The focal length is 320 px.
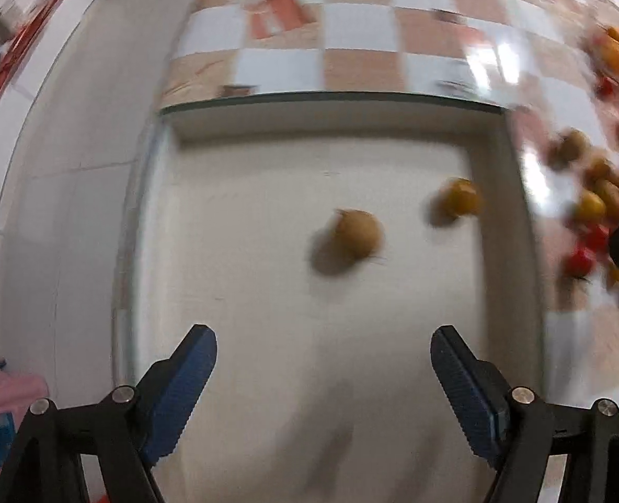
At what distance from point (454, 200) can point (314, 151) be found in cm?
8.6

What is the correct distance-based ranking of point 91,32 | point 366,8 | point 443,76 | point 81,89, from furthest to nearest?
point 91,32 → point 81,89 → point 366,8 → point 443,76

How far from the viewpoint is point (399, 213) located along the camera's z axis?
17.6 cm

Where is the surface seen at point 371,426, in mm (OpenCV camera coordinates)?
(32, 95, 153)

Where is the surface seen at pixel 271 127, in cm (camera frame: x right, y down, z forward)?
(-2.4, -7.7, 18.9)

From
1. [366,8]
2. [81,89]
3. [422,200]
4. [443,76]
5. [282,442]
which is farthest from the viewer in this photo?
[81,89]

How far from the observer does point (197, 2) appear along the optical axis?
233mm

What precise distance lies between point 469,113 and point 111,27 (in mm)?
1636

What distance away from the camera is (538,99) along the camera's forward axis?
19.2 cm

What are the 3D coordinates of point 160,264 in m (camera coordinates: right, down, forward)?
(-0.089, 0.008, 0.177)

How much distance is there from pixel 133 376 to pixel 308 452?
0.101 m

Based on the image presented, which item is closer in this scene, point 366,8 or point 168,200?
point 168,200

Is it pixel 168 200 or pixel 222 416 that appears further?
pixel 168 200

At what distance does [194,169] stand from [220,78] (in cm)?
7.8

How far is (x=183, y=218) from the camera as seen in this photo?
18.3cm

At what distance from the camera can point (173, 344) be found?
0.168 m

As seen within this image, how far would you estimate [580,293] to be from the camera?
16.1 centimetres

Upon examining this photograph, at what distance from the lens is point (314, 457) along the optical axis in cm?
15.1

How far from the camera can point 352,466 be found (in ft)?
0.489

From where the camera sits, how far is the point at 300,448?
153 millimetres

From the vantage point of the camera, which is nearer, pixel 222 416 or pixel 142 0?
pixel 222 416

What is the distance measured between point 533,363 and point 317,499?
14.0cm

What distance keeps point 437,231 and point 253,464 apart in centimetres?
16.9
